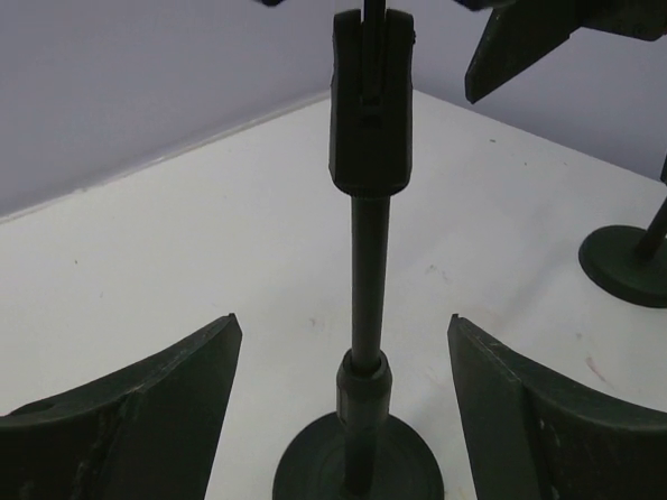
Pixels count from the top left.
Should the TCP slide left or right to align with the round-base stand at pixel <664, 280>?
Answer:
Right
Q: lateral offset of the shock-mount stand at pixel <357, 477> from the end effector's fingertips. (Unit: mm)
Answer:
4 millimeters right
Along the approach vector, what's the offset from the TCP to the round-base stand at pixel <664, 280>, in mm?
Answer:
180 millimeters
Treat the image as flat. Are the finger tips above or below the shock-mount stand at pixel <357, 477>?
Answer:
Above
